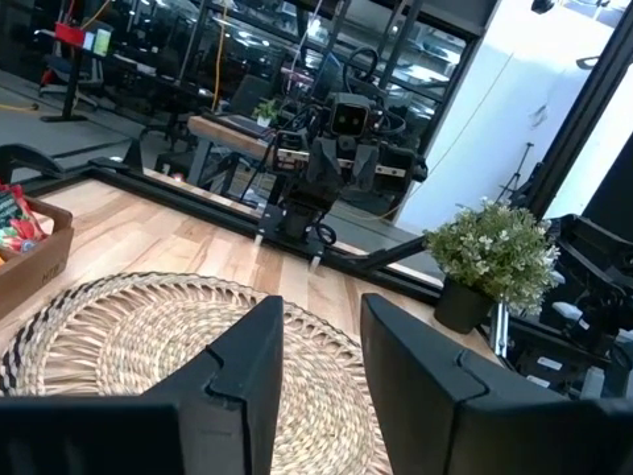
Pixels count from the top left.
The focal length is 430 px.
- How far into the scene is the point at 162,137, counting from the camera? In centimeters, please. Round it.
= 479
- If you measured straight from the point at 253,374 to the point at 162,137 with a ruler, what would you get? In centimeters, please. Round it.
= 518
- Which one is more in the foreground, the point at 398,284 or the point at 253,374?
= point at 253,374
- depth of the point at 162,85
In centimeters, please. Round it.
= 419
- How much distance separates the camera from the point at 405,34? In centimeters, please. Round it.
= 443
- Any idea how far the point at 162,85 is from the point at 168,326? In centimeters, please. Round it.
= 434
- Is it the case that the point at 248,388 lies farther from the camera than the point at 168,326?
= no
